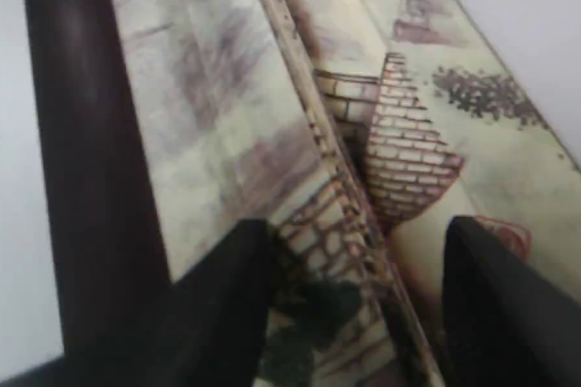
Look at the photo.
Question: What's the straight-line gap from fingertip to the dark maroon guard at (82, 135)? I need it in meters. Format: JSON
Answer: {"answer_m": 0.065}

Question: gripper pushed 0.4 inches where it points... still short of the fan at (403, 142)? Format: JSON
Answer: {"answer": true}

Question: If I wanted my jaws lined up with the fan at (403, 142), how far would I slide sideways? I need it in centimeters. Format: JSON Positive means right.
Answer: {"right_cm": 1.2}

